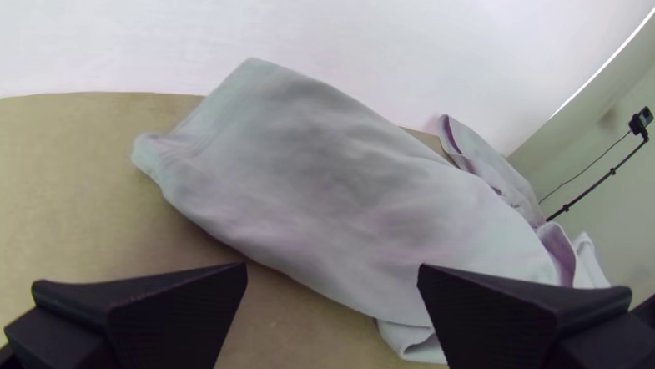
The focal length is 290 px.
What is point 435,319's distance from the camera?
0.283 feet

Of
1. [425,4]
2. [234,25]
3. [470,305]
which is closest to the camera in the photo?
[470,305]

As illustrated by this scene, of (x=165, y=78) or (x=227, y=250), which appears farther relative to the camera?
(x=165, y=78)

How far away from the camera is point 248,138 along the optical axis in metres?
0.16

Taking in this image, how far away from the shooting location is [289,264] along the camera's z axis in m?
0.13

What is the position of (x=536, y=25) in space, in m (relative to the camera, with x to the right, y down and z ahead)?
(0.272, -0.214, 0.259)

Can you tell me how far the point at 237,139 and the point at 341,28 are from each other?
0.384 feet

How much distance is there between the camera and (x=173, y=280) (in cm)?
6.3

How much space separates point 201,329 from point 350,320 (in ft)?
0.32

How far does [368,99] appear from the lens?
27.7cm

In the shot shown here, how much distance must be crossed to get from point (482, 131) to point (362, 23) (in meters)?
0.38

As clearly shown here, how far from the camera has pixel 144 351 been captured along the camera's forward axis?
0.04 metres

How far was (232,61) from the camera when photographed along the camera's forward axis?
181 millimetres

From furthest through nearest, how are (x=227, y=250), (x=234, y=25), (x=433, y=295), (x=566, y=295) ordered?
(x=234, y=25), (x=227, y=250), (x=433, y=295), (x=566, y=295)

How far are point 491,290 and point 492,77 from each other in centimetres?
37.5

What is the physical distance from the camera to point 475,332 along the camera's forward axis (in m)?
0.06

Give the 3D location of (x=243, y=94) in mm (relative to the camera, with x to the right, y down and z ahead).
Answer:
(-51, -55, 165)

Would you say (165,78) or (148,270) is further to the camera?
(165,78)

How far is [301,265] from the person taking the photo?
13.2 centimetres

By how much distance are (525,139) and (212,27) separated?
805 millimetres

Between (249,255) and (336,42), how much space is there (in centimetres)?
16.8

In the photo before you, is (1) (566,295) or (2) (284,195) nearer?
(1) (566,295)

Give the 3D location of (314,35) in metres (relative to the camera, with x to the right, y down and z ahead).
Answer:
(-0.010, -0.110, 0.192)
